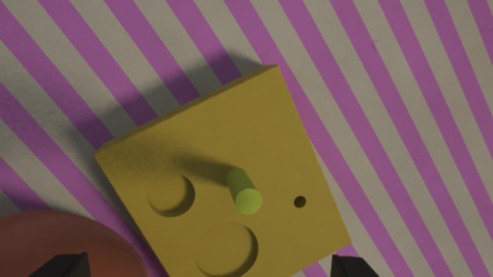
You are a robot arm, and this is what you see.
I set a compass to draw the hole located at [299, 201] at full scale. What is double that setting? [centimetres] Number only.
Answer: 0.6
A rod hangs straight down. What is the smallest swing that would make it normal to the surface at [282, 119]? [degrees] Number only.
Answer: 0
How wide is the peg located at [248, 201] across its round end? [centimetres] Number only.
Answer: 0.9
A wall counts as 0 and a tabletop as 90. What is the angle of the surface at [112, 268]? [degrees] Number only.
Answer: 4
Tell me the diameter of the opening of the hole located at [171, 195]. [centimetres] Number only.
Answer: 1.8
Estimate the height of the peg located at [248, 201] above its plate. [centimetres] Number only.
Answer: 2.4
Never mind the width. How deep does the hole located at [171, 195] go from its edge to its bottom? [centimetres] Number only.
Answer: 0.4
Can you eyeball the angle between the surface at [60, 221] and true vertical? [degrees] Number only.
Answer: 9
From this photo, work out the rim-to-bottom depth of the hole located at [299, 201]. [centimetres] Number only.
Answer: 0.4
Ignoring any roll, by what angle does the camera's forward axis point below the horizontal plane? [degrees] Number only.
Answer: 74
